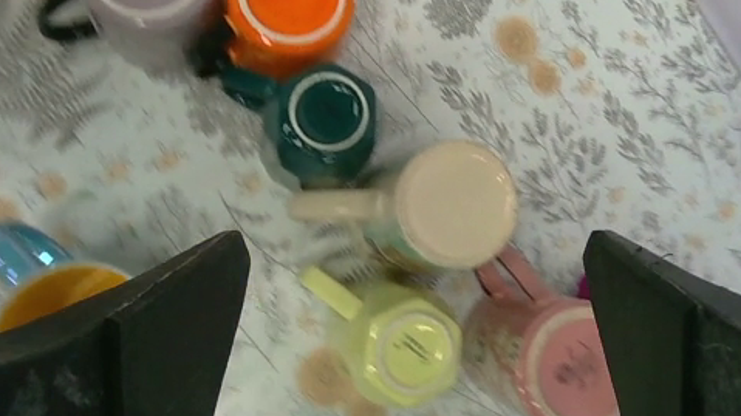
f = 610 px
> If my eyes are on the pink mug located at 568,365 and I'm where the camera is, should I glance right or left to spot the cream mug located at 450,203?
left
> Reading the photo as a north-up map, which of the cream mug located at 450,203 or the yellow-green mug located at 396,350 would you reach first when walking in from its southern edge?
the yellow-green mug
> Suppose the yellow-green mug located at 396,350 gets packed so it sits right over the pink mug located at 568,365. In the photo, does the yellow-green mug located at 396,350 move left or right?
right
